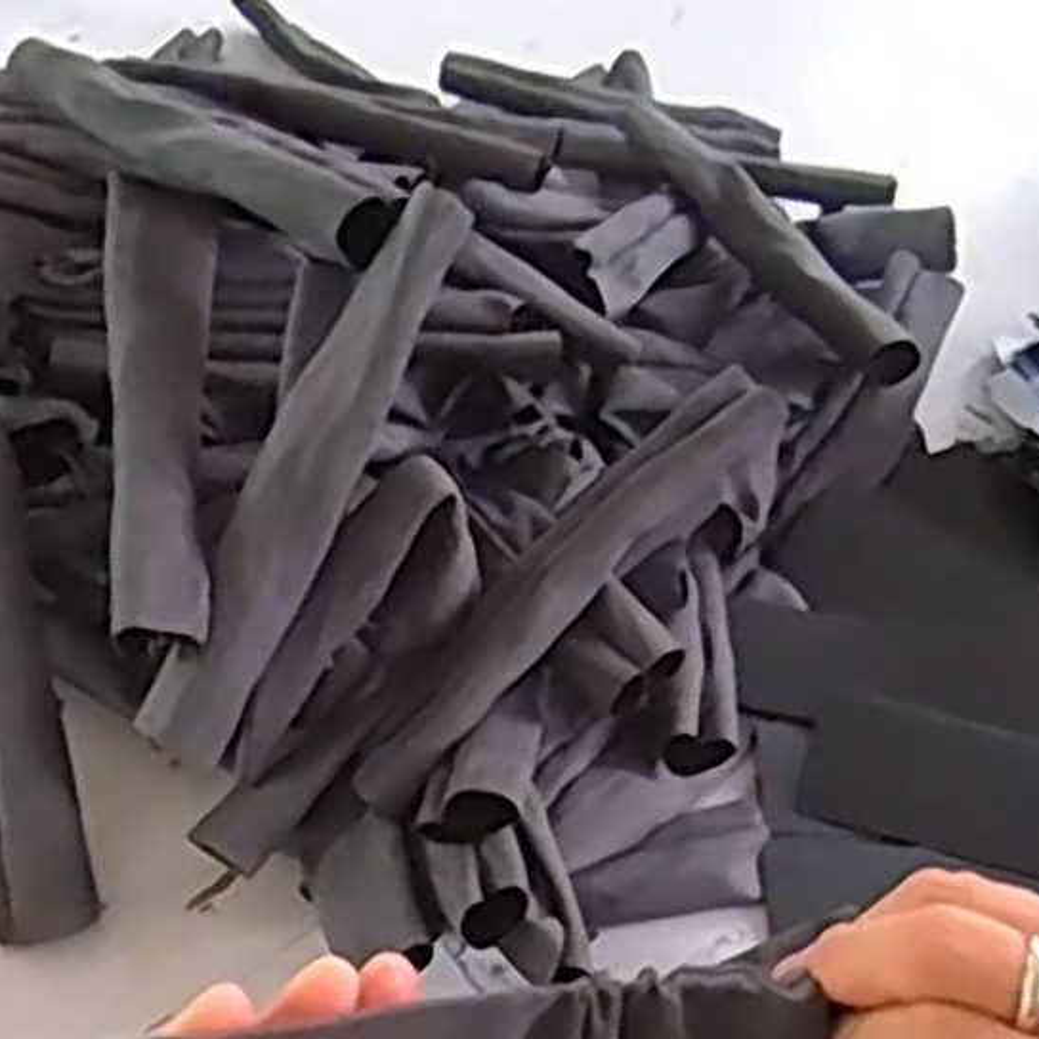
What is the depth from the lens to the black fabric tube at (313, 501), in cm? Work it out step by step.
Opposite edges: (432, 188), (179, 755)
Actual span across the line of sight ~ 18.9 cm
Apparent span = sqrt((432 - 179)**2 + (755 - 188)**2) = 621 px
Focal length ~ 1500 px
Distance from the camera = focal length * actual span / apparent span = 1500 * 18.9 / 621 = 45.7 cm
